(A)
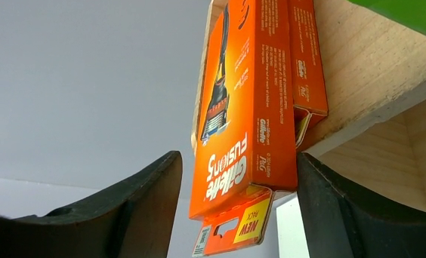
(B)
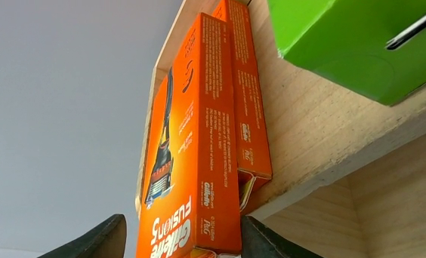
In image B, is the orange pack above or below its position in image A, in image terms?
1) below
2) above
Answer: 1
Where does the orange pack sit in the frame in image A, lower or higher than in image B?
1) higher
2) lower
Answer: 1
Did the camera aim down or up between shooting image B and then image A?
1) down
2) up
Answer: 1
